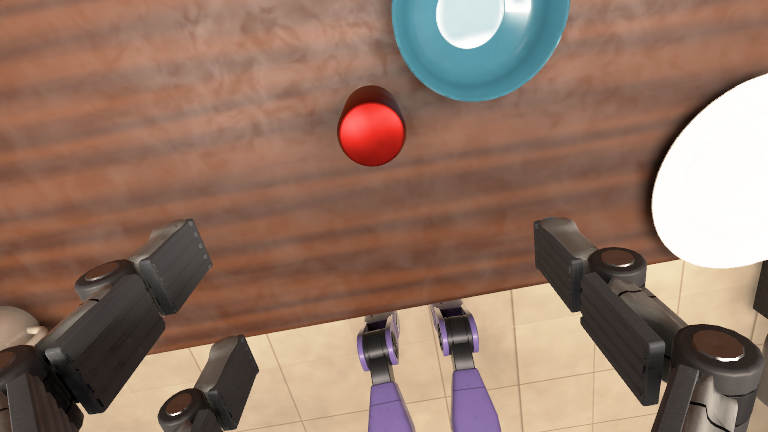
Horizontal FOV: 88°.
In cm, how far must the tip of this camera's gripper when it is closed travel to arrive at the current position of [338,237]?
38.7

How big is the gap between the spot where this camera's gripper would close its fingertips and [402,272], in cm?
41.2

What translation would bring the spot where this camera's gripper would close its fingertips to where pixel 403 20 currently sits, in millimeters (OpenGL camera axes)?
(22, 221, -252)

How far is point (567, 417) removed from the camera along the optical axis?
1.808 m

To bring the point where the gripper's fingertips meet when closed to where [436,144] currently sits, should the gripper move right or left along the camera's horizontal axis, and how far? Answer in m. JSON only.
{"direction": "right", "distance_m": 0.066}

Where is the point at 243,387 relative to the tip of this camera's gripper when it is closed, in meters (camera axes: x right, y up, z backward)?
(-0.053, -0.043, -0.004)

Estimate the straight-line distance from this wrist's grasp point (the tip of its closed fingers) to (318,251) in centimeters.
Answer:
40.0

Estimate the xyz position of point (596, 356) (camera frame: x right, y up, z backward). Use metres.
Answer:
(0.883, -0.584, -1.665)

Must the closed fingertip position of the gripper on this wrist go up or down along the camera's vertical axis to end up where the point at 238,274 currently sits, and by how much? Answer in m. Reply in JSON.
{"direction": "down", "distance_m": 0.057}

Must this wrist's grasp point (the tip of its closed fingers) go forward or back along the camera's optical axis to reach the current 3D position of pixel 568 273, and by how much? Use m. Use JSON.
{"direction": "back", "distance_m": 0.027}

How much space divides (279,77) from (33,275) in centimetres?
44.0

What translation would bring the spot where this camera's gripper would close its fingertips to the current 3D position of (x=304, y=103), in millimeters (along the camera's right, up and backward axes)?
(-90, 154, -311)

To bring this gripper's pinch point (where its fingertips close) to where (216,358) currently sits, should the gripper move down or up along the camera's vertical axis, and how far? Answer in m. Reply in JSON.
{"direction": "down", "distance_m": 0.031}

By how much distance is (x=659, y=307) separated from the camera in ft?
0.327

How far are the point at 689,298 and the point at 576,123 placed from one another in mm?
1503

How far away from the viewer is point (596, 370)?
1.697 m

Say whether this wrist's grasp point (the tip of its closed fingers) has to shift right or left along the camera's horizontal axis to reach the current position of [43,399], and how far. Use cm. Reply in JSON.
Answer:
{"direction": "left", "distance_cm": 6.1}

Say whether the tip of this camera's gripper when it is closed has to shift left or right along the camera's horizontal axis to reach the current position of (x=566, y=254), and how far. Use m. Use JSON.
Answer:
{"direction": "right", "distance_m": 0.059}

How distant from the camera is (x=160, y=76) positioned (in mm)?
447

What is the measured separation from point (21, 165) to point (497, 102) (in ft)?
1.885
